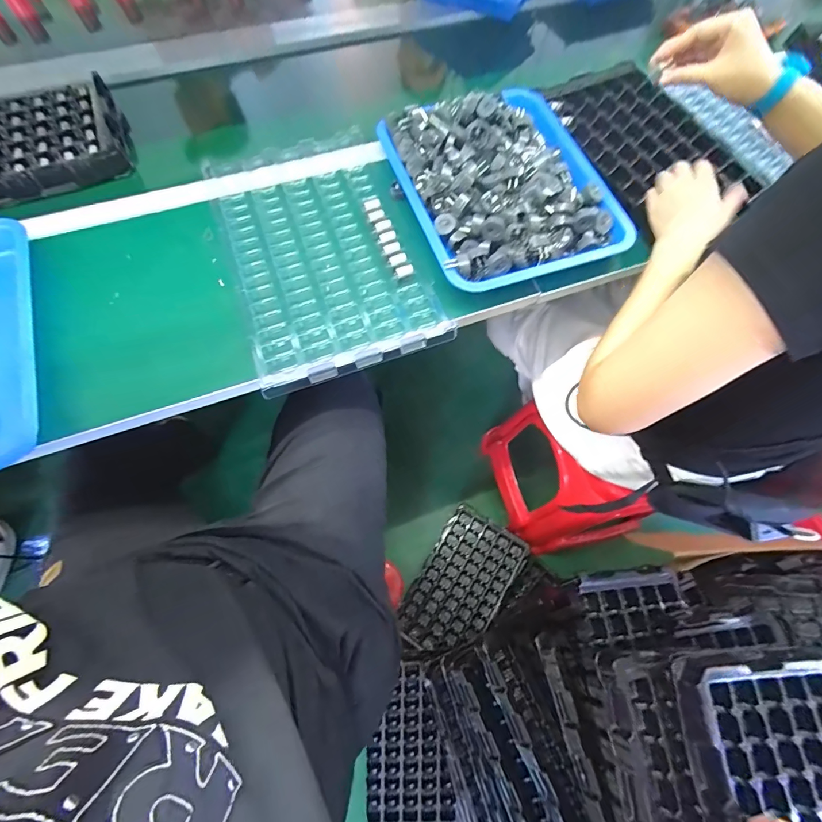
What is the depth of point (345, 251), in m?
0.492
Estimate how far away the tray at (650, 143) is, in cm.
57.5
